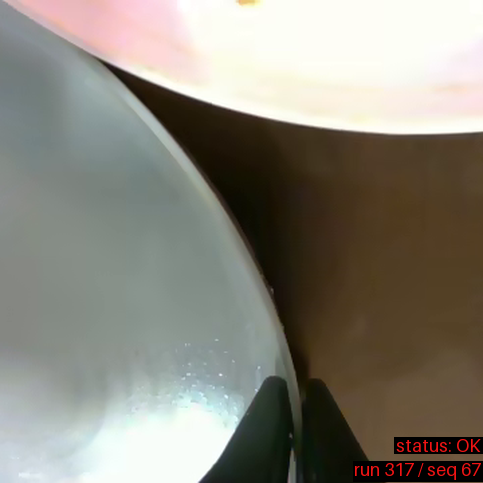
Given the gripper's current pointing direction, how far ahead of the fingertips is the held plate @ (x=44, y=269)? about 0.8 inches
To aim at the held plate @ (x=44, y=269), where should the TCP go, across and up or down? 2.4 inches left, 0.8 inches up
